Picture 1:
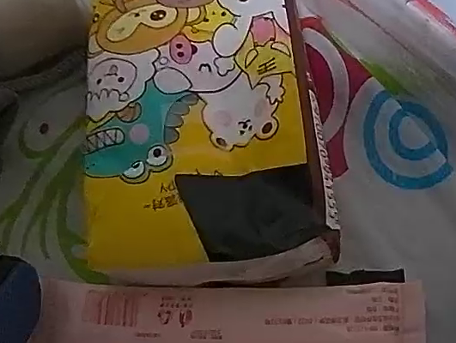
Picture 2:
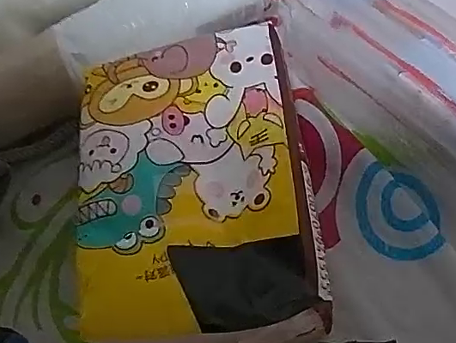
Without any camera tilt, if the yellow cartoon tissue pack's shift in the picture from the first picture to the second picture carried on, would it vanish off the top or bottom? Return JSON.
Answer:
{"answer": "bottom"}
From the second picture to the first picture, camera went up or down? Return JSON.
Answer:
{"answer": "down"}
